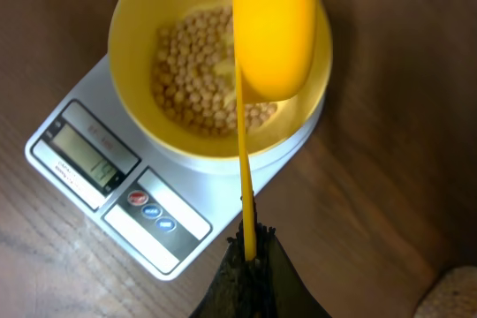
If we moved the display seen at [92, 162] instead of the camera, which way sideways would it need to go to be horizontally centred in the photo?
Right.
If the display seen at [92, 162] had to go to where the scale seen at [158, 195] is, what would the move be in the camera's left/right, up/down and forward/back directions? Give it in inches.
Right by 1.9 inches / down by 1.0 inches / forward by 0.1 inches.
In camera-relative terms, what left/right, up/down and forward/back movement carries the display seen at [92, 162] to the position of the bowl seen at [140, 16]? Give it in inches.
Right by 2.1 inches / up by 3.3 inches / back by 1.9 inches.
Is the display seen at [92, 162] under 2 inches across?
Yes.
